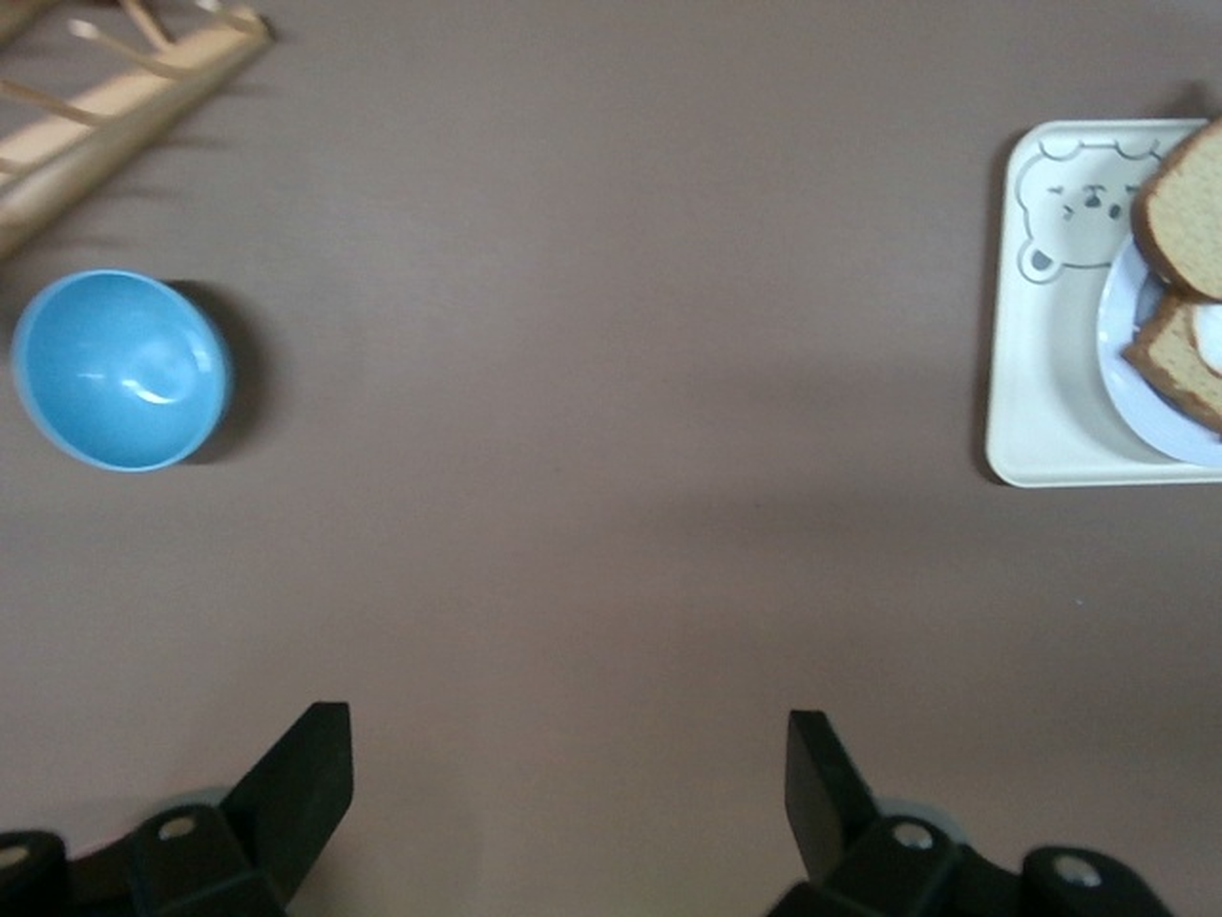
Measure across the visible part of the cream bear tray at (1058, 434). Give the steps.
Physical size ≈ 27.1 cm
Opposite edges: (1092, 123), (1104, 484)
Size in pixels = √((1104 - 1092)² + (484 - 123)²) = 361 px
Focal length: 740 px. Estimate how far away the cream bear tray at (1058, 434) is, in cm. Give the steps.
Depth = focal length × physical size / size in pixels = 740 × 27.1 / 361 = 55.6 cm
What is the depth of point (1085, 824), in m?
0.640
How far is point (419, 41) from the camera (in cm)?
51.0
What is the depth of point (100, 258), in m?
0.530
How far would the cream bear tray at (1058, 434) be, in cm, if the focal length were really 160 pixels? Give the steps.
Depth = focal length × physical size / size in pixels = 160 × 27.1 / 361 = 12.0 cm
